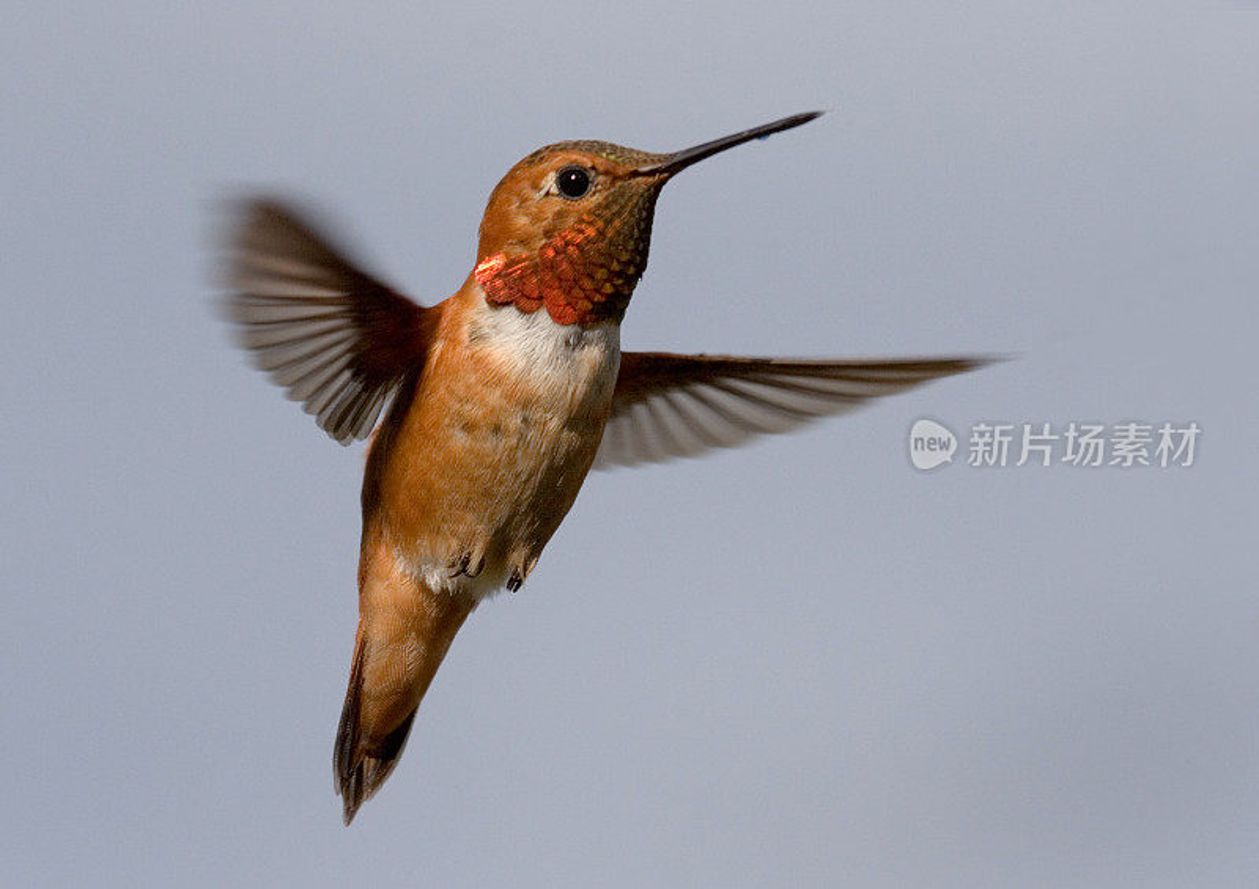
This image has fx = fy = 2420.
From the lens, the flying hummingbird @ (502, 402) is about 21 cm away.
